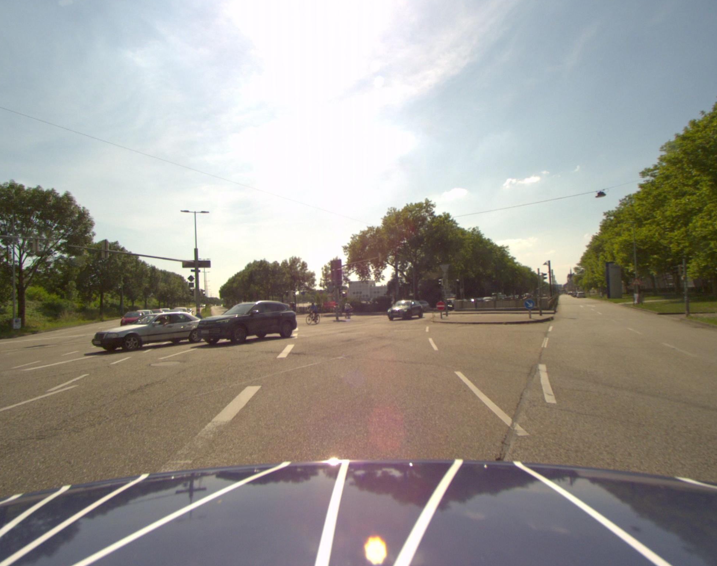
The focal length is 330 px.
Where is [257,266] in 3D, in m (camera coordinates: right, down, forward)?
(-15.34, -2.53, 50.15)

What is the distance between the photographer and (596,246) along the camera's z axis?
2912 inches

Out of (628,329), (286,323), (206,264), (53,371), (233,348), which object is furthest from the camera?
(206,264)

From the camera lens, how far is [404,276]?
52.6m

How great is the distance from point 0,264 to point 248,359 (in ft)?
101

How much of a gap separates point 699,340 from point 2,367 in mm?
23949

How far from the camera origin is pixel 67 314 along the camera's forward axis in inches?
1554

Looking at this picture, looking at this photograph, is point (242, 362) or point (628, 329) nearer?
point (242, 362)

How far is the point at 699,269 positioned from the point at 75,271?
56.6 metres

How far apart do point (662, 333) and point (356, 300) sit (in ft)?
129

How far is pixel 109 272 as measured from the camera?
157ft

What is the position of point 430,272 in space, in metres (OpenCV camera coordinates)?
(12.84, -1.82, 60.71)

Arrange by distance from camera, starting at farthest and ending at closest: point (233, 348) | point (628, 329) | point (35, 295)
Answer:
point (35, 295)
point (628, 329)
point (233, 348)

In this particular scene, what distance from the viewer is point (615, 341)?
12575 millimetres

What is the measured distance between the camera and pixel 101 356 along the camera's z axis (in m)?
11.8

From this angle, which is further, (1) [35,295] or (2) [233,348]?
(1) [35,295]

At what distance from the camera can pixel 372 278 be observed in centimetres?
5146

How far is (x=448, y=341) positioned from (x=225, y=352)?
8.00 m

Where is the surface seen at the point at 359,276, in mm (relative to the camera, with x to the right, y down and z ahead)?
(72, -902, 51834)

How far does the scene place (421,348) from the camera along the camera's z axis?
10779 mm

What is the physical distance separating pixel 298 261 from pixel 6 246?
117 ft

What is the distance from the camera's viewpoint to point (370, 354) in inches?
380

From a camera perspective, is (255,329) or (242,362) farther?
(255,329)
